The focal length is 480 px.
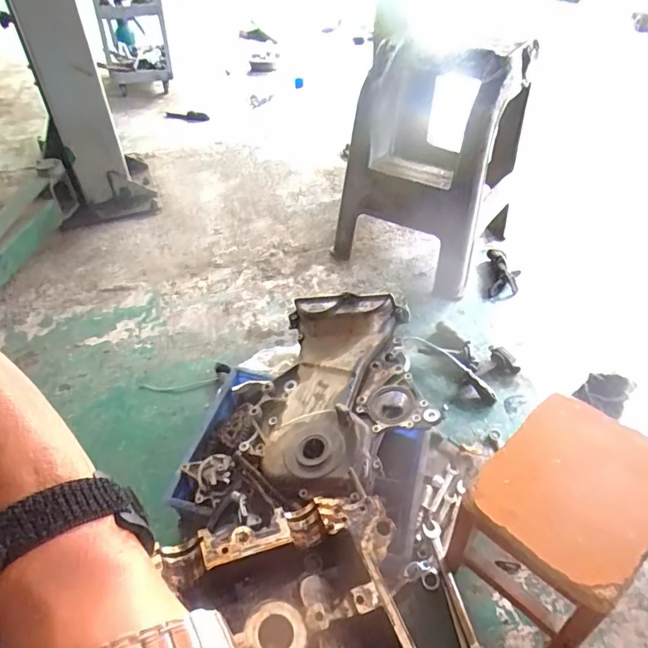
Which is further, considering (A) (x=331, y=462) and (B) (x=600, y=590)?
(A) (x=331, y=462)

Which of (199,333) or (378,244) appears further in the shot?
(378,244)

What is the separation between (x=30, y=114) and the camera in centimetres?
234.1

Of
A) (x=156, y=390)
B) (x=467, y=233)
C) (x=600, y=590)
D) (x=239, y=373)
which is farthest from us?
(x=467, y=233)

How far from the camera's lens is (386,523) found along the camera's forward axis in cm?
39.8

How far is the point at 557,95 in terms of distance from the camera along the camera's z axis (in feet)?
4.413

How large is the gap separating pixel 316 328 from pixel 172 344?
1.591 ft

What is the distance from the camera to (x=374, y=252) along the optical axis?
157.2 cm

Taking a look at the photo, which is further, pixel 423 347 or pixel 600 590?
pixel 423 347

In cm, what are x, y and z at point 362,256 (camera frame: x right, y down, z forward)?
(12.2, -21.7, 155.4)

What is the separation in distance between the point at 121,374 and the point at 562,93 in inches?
55.71

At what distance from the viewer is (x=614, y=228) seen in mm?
1434

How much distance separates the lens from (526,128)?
1.402 meters

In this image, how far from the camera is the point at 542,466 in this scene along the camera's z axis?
0.761 meters

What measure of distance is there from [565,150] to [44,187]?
1.668 metres

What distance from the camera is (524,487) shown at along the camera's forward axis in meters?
0.734

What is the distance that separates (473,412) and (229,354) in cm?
61.2

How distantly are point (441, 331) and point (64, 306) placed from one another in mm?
1074

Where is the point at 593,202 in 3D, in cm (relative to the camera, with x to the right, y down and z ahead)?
(80.6, -36.3, 144.7)

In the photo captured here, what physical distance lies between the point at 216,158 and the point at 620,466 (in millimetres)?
1891

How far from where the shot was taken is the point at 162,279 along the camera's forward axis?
56.85 inches

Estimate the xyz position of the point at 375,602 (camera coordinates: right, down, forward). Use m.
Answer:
(0.037, 0.201, 0.349)

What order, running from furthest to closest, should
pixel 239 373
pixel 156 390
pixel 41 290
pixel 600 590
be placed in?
1. pixel 41 290
2. pixel 156 390
3. pixel 239 373
4. pixel 600 590
